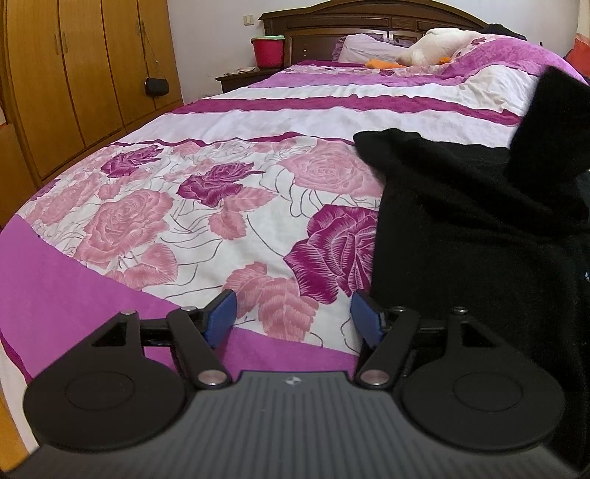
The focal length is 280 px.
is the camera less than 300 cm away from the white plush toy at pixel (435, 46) Yes
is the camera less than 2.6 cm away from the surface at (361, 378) No
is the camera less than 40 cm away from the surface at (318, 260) Yes
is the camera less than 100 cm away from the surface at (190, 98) No
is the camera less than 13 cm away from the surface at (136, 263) No
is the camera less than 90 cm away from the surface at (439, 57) No
